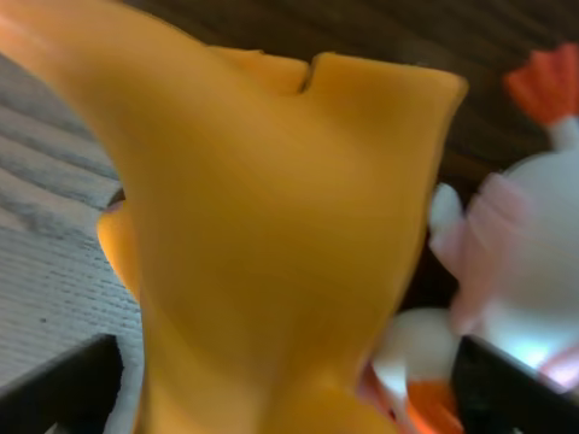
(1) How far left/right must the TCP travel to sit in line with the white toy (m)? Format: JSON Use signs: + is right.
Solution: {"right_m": 0.061}
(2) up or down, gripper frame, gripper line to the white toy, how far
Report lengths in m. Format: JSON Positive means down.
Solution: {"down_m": -0.028}
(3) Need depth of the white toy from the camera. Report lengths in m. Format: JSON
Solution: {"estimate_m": 0.086}
